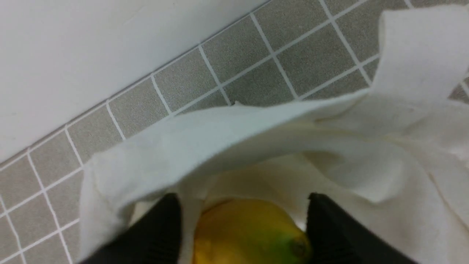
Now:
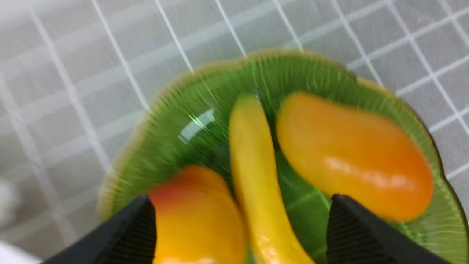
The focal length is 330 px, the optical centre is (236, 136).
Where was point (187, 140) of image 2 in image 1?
out of view
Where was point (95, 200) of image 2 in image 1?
out of view
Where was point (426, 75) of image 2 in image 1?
out of view
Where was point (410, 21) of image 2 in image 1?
out of view
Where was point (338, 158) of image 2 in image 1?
out of view
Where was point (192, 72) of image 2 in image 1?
out of view
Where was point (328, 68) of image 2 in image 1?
out of view
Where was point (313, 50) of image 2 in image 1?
out of view
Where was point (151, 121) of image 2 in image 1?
out of view
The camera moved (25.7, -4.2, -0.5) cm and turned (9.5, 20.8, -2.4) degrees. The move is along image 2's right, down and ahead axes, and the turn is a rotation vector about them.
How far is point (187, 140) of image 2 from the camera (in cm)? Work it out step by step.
Same point in image 1: out of view, so can't triangulate
Estimated depth: about 25.4 cm
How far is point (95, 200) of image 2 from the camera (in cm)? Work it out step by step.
Same point in image 1: out of view, so can't triangulate
Estimated depth: about 26.5 cm
